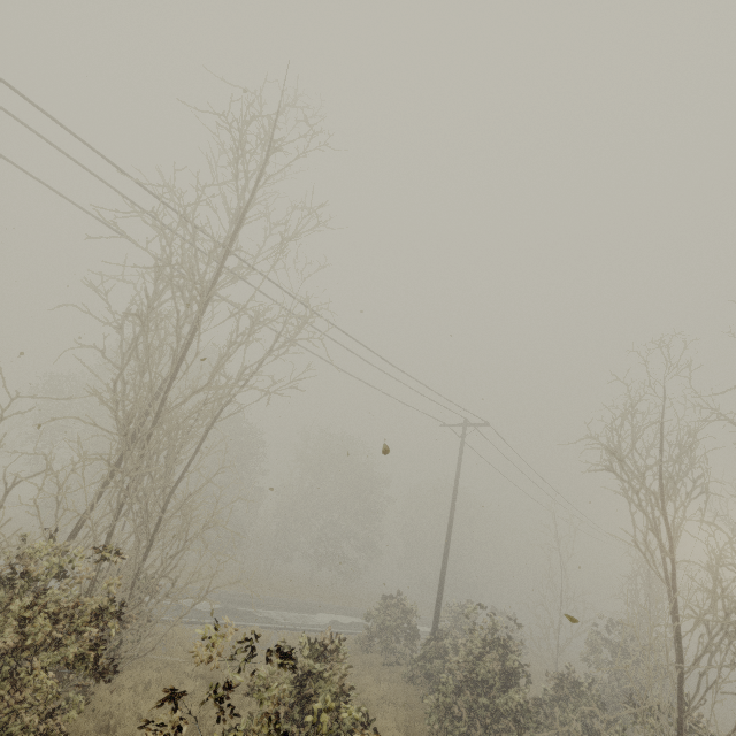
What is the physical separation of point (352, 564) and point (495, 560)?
31.1 meters

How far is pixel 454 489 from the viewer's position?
61.6 ft

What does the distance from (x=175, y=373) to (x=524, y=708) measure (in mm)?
13054

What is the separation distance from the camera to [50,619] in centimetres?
517

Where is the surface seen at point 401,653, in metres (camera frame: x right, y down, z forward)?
(1.65, 13.91, 17.91)

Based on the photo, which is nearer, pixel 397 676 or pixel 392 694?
pixel 392 694

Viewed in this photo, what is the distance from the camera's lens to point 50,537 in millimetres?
6688

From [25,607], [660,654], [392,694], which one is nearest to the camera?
[25,607]

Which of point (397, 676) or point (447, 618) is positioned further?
point (447, 618)

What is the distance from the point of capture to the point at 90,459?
6926 mm

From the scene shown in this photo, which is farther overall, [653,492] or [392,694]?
[392,694]

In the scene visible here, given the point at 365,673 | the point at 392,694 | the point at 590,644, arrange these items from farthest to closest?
the point at 590,644, the point at 365,673, the point at 392,694

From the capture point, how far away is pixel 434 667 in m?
14.1

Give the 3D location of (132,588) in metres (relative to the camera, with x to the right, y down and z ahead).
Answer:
(-5.56, 5.21, 8.70)

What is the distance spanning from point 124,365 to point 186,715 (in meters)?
8.57

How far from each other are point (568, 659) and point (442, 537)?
20196 mm

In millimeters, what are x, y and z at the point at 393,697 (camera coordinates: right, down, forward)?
(928, 11821, 13203)

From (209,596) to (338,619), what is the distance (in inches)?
339
